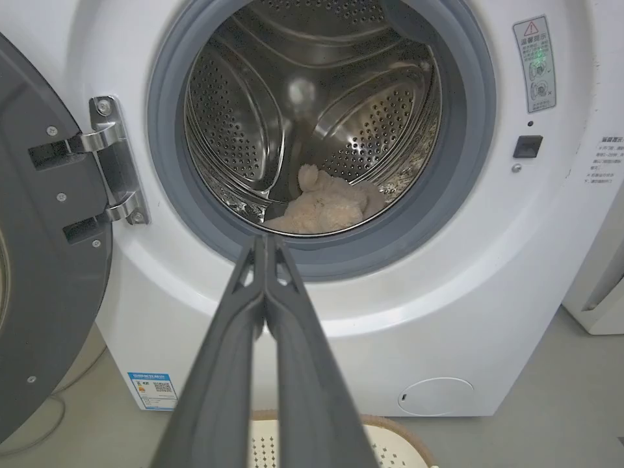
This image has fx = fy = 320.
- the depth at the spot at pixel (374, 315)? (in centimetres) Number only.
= 43.9
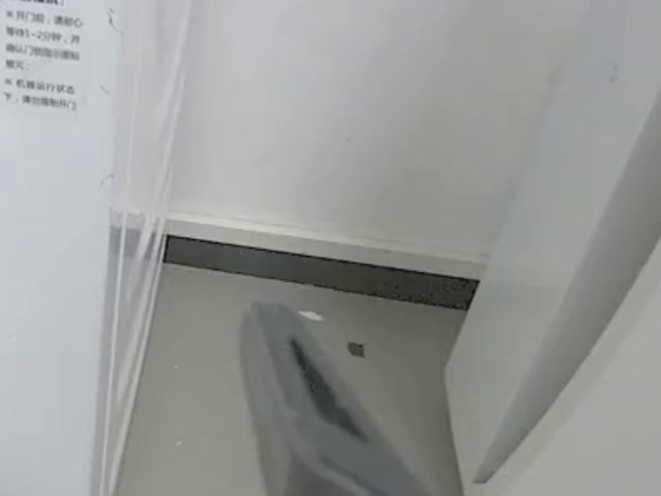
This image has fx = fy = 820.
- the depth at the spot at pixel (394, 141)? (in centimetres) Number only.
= 91.8
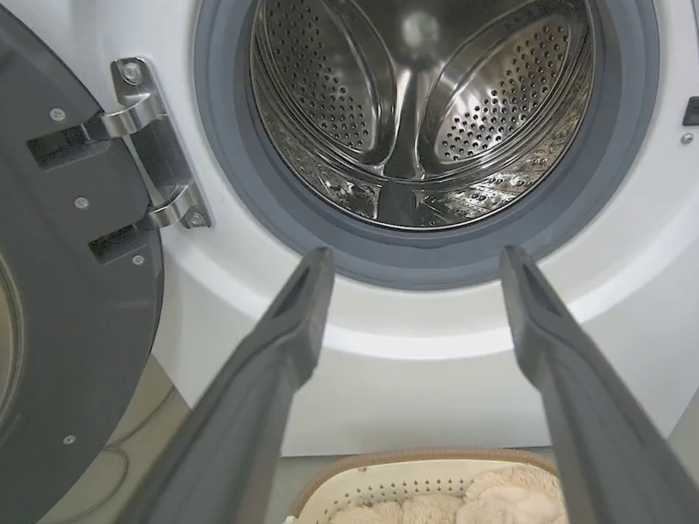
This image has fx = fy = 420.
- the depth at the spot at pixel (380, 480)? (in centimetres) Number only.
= 46.9
